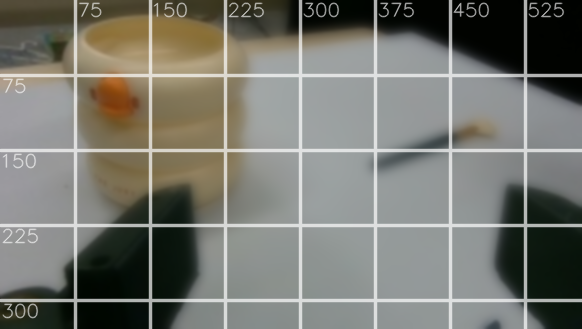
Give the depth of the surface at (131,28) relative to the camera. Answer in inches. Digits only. 10.6
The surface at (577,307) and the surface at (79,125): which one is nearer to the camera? surface at (577,307)
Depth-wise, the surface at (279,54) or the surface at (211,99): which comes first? surface at (211,99)
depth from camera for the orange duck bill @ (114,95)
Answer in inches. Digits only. 8.1
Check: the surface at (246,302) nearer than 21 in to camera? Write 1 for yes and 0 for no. 1
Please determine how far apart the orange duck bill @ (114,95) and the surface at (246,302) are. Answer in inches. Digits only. 4.9
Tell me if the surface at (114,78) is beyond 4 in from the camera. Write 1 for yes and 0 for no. 1
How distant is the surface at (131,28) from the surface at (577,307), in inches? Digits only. 10.9
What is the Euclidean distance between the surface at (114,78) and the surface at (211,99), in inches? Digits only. 1.9
